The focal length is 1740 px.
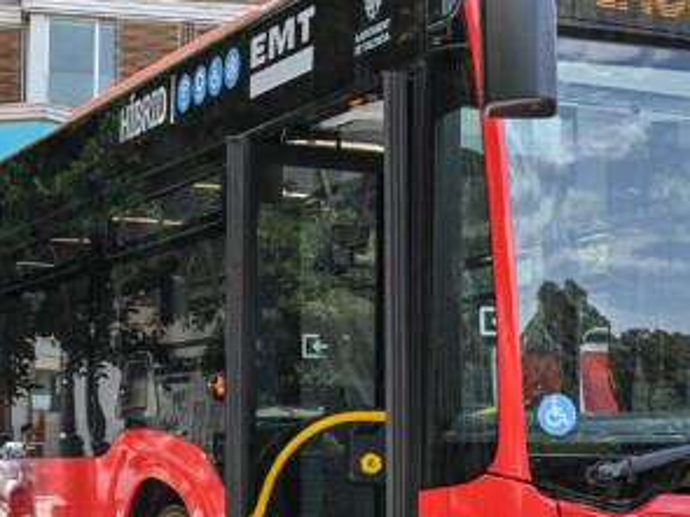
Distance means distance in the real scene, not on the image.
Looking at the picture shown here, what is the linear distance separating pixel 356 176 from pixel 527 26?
1883 mm

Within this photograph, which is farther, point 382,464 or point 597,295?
point 382,464

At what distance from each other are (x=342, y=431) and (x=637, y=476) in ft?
6.54

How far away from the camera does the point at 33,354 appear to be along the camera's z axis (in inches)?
400

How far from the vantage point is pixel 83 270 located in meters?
9.40

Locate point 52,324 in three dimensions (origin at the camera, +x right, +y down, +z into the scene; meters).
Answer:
(-1.63, 0.37, 9.83)

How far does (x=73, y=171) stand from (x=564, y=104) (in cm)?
441

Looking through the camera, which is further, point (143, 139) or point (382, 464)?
point (143, 139)

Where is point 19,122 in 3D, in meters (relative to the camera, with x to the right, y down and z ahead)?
(-6.74, -2.81, 36.61)

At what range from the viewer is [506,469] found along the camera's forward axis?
5.67m

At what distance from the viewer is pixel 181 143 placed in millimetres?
8272

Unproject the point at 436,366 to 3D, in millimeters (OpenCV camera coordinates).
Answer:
(314, 371, 5976)

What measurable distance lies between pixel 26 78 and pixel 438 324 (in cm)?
3326

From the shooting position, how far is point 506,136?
5807 millimetres

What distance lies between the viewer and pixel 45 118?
3680cm

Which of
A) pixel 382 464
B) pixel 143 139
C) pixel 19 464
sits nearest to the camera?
pixel 382 464

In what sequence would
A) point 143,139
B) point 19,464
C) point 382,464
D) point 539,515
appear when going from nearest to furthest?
point 539,515, point 382,464, point 143,139, point 19,464

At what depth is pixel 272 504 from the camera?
7.37 m

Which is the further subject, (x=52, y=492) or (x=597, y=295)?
(x=52, y=492)

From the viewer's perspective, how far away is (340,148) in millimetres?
7227

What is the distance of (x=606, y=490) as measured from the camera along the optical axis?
18.5 ft

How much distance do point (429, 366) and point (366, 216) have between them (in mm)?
1392

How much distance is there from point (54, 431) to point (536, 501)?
4725 mm
